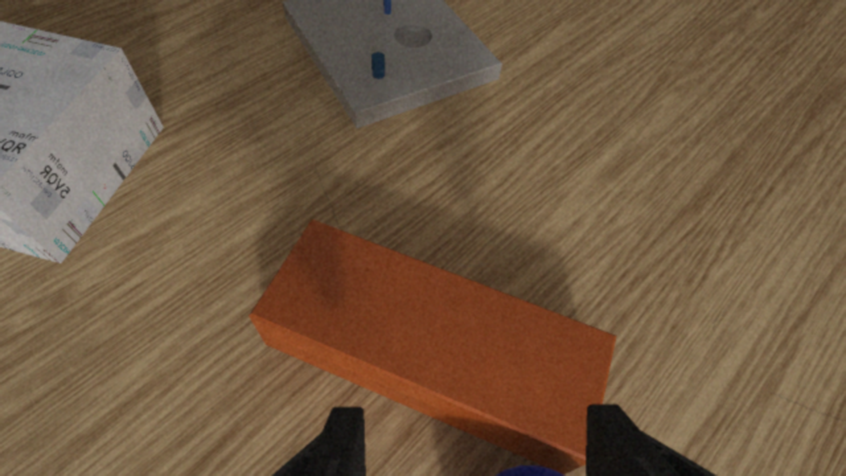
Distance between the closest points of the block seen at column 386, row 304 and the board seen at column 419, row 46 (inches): 3.0
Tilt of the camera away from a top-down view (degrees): 32
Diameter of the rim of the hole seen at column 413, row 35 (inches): 0.8
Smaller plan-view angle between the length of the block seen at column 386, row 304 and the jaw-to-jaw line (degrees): 23
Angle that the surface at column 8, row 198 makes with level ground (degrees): 90
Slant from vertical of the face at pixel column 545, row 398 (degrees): 90
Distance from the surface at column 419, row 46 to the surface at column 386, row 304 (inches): 6.8
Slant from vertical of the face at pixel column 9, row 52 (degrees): 90
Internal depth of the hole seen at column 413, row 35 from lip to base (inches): 0.2
